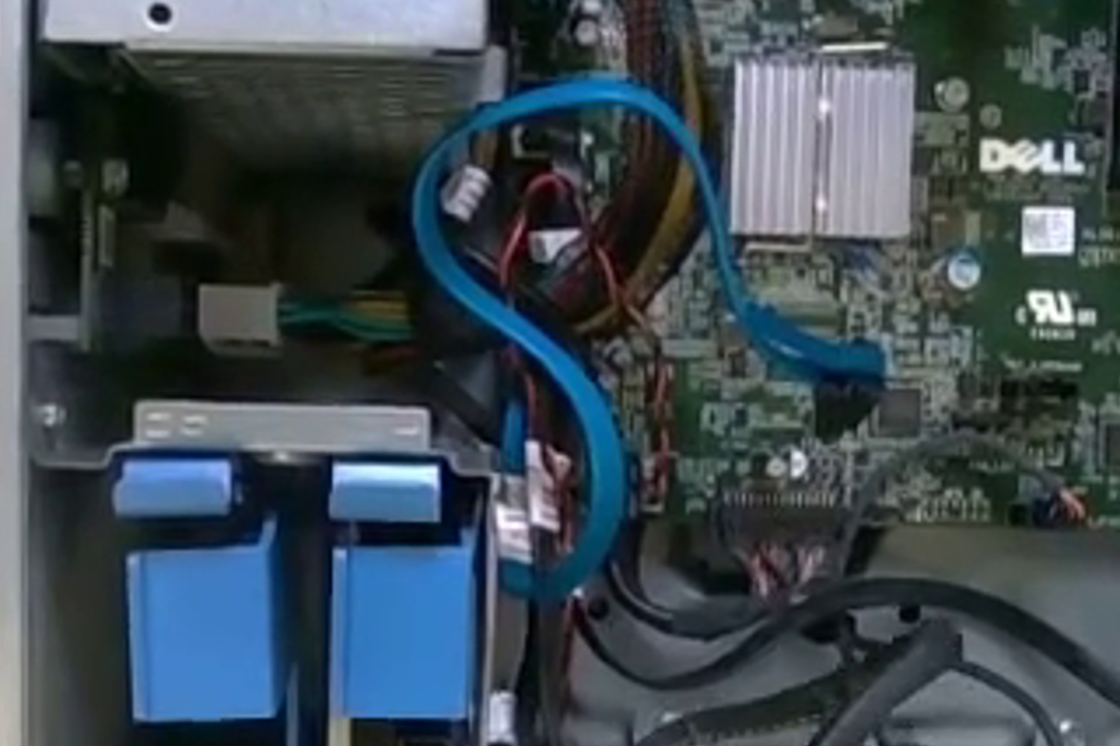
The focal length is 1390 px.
width of the finned heat sink at column 824, row 145 - 1.7 inches
sensor-to-finned heat sink at column 824, row 145 distance - 13.1 inches
